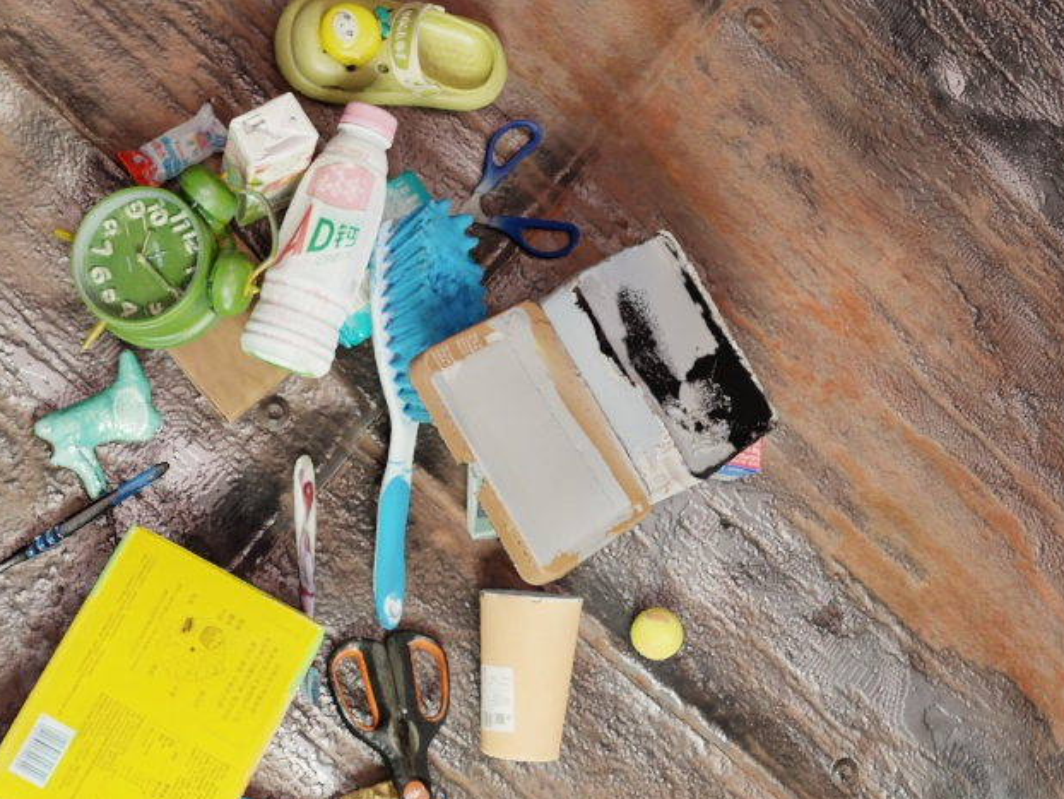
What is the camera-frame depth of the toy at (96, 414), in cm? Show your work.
Edges: (52, 464), (149, 383)
Actual size across the view ≈ 9.2 cm
Apparent size = √((149 − 52)² + (464 − 383)²) = 126 px
Focal length ≈ 1570 px
Depth = focal length × actual size ÷ apparent size = 1570 × 9.2 ÷ 126 = 114.6 cm
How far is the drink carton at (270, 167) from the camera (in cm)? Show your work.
Edges: (224, 178), (318, 131)
Actual size across the view ≈ 7.6 cm
Apparent size = √((318 − 224)² + (178 − 131)²) = 105 px
Depth = focal length × actual size ÷ apparent size = 1570 × 7.6 ÷ 105 = 113.6 cm
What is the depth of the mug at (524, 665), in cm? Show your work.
Edges: (531, 591), (523, 762)
Actual size across the view ≈ 12.9 cm
Apparent size = √((531 − 523)² + (762 − 591)²) = 171 px
Depth = focal length × actual size ÷ apparent size = 1570 × 12.9 ÷ 171 = 118.4 cm
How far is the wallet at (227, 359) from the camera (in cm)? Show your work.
Edges: (203, 333), (256, 406)
Actual size across the view ≈ 6.8 cm
Apparent size = √((256 − 203)² + (406 − 333)²) = 90 px
Depth = focal length × actual size ÷ apparent size = 1570 × 6.8 ÷ 90 = 118.6 cm
